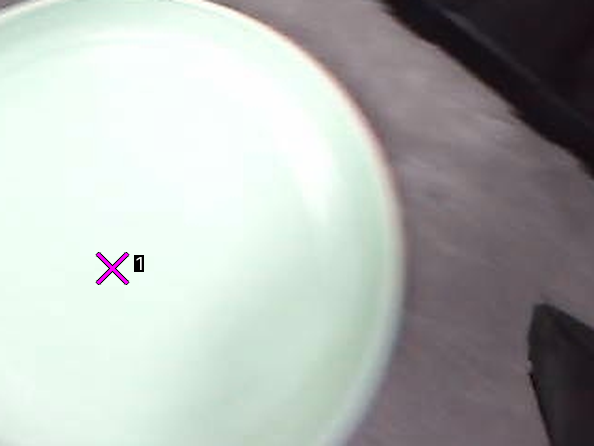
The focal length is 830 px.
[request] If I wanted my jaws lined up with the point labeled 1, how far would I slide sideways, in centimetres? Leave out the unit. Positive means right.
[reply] -4.6
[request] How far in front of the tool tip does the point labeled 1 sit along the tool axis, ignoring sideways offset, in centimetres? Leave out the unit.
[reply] 18.2
